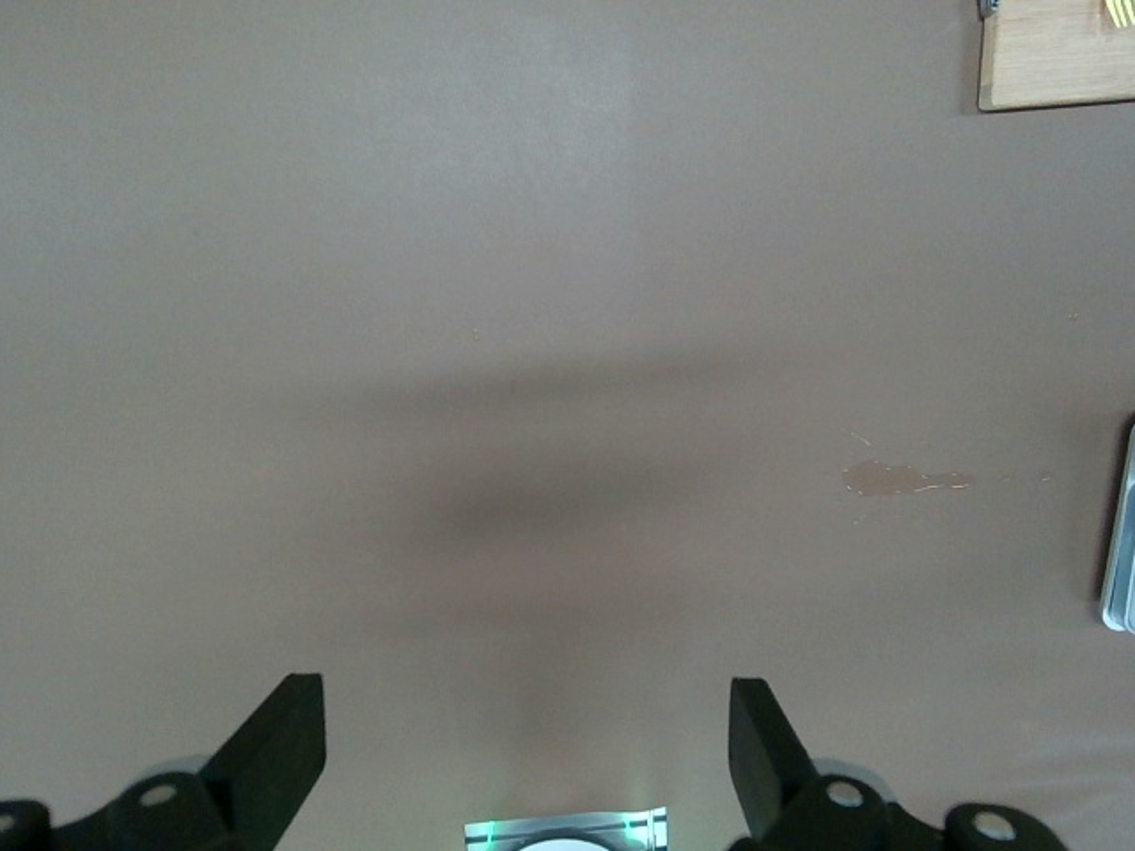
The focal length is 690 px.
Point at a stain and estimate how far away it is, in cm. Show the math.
Pixel: (873, 477)
Endpoints: (843, 478), (974, 478)
Size in the image = 974 − 843 = 131 px
Physical size ≈ 11.5 cm
Distance = focal length × physical size ÷ size in the image = 690 × 11.5 ÷ 131 = 60.6 cm
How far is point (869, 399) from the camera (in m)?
0.554
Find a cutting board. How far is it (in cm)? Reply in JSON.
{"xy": [1050, 52], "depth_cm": 48.0}
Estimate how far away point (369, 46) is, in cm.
45.9
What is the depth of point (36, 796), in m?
0.626
